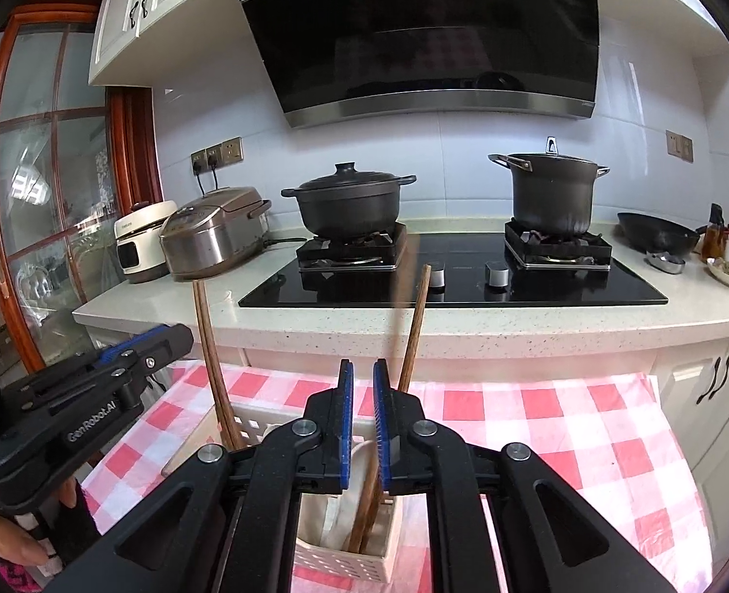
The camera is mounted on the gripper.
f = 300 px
Checking: how far is the surface at [230, 374] from my camera right now? Give it in centimetres. Just the number.
49.2
Checking: how far is the surface at [316, 522] from my camera right now? Give it in centimetres. Just the number.
20.7
Checking: how far is the surface at [352, 229] from my camera right now? Give it in centimetres. Just the number.
60.0
Checking: how far is the surface at [284, 283] from my camera right now? Give it in centimetres. Just the number.
59.6
Checking: how far is the surface at [418, 111] from my camera right now? Give it in centimetres. Just the number.
76.8
